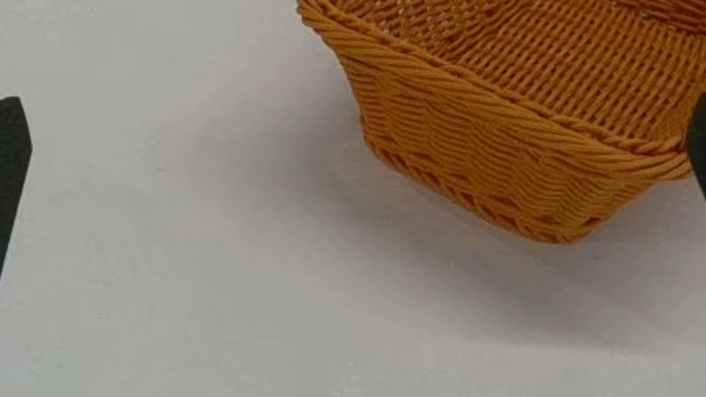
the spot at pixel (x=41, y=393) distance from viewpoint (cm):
31.4
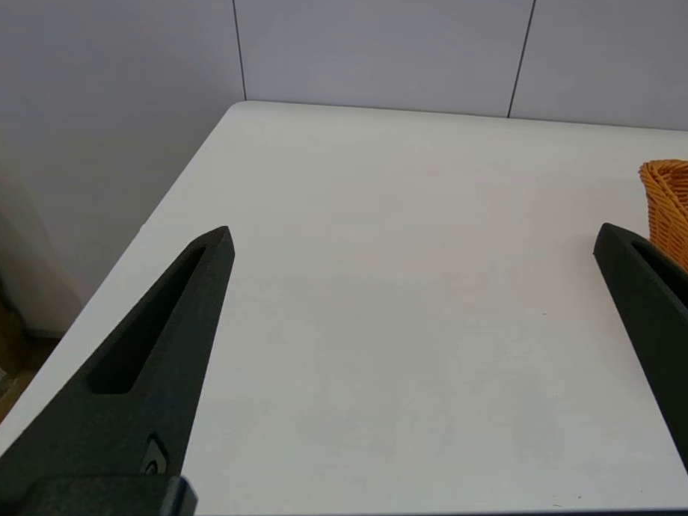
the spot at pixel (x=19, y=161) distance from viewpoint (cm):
72.0
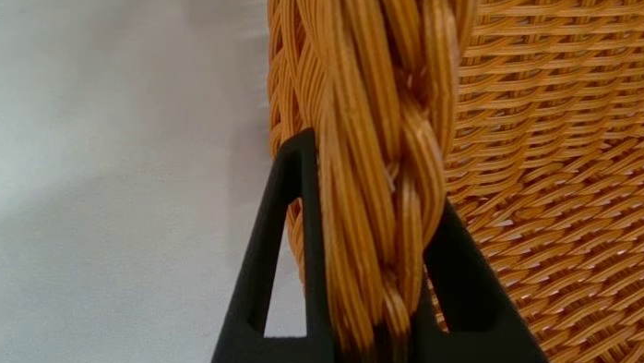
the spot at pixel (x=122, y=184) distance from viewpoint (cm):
15.9
